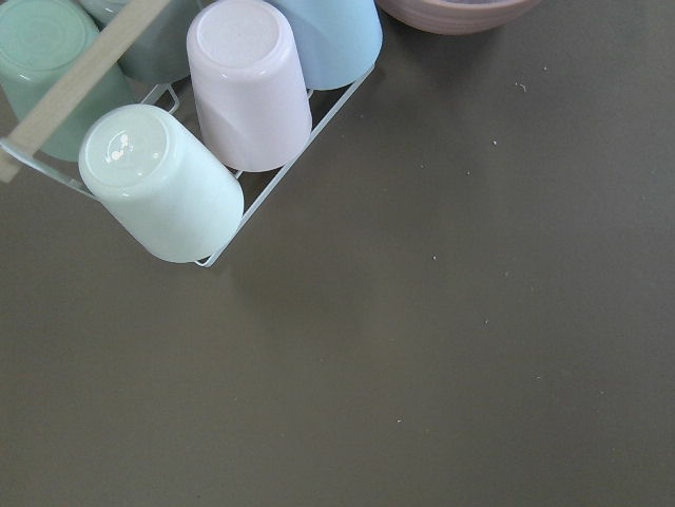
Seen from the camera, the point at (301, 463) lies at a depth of 39 centimetres.
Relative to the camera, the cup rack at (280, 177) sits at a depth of 41 centimetres.
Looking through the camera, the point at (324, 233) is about 41 centimetres away.
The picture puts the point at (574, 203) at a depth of 41 centimetres.
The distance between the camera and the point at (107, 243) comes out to 41 centimetres.
